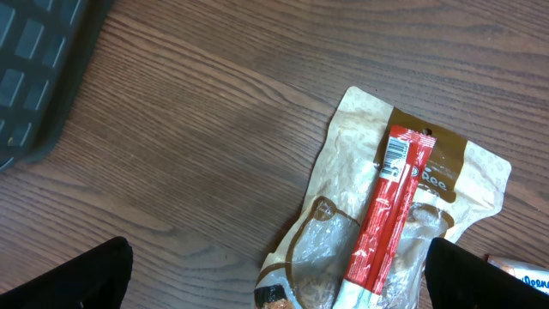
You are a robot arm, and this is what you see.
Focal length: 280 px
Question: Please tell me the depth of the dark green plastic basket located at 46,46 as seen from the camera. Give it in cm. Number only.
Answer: 20.7

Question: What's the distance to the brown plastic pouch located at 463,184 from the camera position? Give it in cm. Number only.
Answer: 22.6

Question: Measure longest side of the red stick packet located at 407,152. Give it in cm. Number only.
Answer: 12.4

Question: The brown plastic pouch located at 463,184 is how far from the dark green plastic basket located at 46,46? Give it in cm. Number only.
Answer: 34.3

